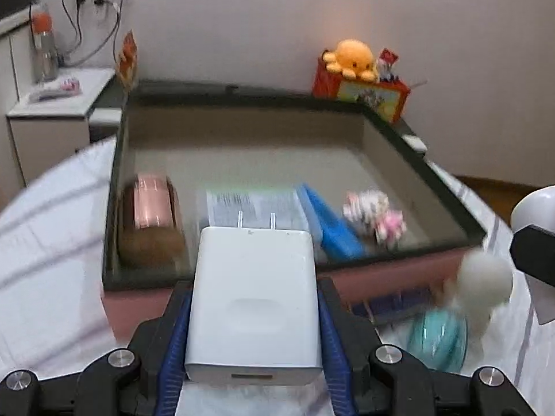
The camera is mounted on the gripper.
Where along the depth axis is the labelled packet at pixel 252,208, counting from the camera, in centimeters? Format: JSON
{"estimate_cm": 25.9}
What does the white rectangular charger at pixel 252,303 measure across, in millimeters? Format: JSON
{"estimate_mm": 38}
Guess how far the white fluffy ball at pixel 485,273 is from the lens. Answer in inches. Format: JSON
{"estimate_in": 8.1}
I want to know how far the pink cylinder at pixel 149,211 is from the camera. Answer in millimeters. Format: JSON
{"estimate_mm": 227}
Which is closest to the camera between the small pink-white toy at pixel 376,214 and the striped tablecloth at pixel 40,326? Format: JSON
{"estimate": "striped tablecloth"}
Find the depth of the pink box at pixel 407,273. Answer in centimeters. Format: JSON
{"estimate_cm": 23.0}
